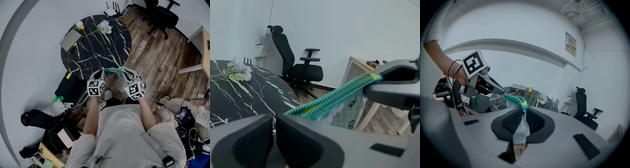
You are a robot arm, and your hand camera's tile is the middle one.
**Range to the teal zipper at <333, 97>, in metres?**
About 0.140m from the camera.

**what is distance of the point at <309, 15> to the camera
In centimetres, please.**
About 152.1cm.

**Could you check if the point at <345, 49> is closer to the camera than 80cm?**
No

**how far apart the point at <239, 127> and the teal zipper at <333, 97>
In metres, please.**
Somewhere around 0.108m.

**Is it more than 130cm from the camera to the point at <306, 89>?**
Yes

